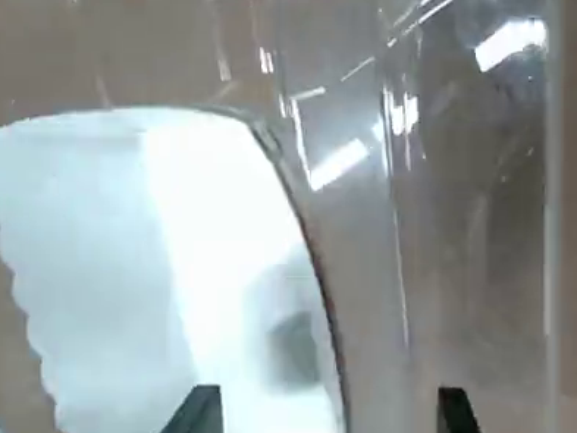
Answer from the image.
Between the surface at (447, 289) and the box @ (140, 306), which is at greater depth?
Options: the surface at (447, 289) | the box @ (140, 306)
the surface at (447, 289)
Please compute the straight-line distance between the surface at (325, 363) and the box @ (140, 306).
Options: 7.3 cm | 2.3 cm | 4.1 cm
7.3 cm
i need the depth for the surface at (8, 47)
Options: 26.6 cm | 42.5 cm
42.5 cm
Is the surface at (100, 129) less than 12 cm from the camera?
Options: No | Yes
No
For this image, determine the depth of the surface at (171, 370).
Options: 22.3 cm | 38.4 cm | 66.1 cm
22.3 cm
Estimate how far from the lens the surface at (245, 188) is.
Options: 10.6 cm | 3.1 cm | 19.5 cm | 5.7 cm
19.5 cm
